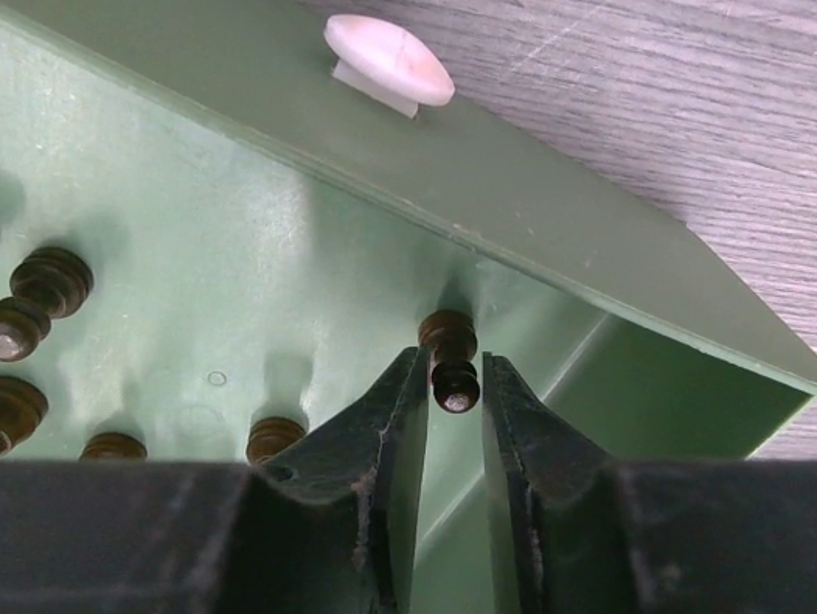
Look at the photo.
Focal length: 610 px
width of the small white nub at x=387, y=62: 1 cm.
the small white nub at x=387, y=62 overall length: 2 cm.
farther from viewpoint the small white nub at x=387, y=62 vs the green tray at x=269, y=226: The green tray.
